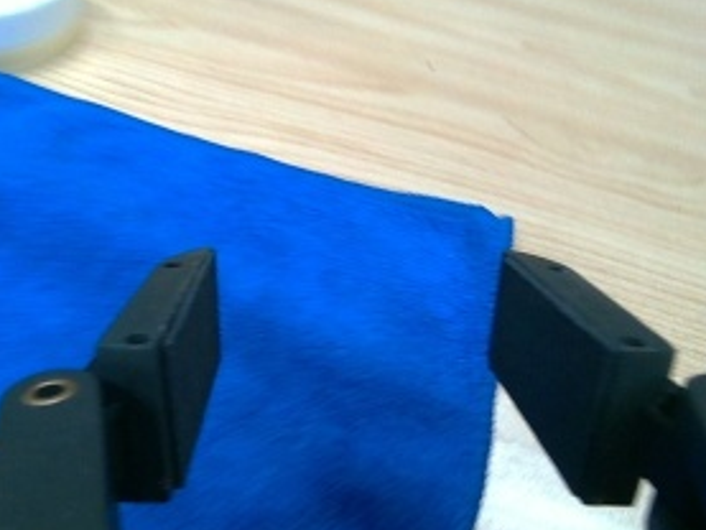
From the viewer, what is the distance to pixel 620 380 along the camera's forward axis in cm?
7.4

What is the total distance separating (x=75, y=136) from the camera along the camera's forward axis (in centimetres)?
19.5

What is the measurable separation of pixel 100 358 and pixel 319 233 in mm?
115

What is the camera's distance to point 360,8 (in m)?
0.278

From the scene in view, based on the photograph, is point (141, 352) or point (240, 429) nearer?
point (141, 352)

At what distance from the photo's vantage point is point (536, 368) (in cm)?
9.0

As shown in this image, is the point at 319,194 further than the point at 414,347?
Yes

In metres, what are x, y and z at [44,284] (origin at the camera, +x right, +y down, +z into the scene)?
(-0.091, 0.006, 0.156)

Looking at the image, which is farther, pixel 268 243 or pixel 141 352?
pixel 268 243

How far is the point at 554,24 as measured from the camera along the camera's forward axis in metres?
0.286

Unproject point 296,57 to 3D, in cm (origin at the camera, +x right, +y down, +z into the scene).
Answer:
(-2.6, -9.3, 24.8)

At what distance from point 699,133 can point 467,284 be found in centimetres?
14.2

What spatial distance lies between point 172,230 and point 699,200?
192mm

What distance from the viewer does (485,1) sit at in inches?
11.60

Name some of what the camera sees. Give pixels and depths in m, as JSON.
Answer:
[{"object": "cloth", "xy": [281, 350], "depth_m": 0.152}]

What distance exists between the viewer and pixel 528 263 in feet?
0.327

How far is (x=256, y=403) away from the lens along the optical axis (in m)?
0.143
